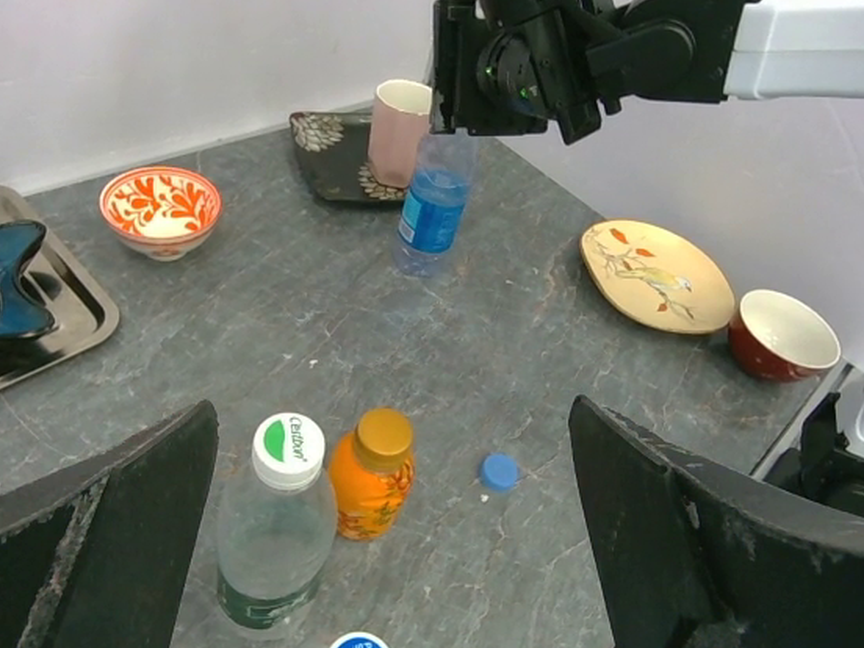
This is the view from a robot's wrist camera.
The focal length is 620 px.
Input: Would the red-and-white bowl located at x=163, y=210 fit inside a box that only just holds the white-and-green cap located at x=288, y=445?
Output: No.
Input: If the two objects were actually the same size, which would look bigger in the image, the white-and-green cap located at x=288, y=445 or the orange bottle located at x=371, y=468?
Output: The white-and-green cap.
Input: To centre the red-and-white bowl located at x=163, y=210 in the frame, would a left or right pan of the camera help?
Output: Left.
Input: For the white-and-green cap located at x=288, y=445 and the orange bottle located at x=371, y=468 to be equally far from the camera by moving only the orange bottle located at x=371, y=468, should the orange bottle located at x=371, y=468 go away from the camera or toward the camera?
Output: Toward the camera.
